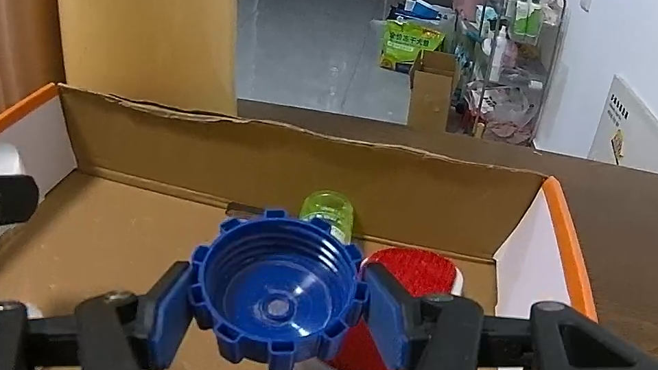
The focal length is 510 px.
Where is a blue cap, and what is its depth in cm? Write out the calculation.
Location: (276, 287)
Opposite edges: (193, 311), (360, 273)
Size in the image = √((360 - 193)² + (311 - 273)²) = 171 px
Actual size ≈ 4.5 cm
Distance from the camera = focal length × actual size / size in the image = 510 × 4.5 / 171 = 13.4 cm
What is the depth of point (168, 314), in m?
0.11
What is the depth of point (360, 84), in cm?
257.4
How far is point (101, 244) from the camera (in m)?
0.29
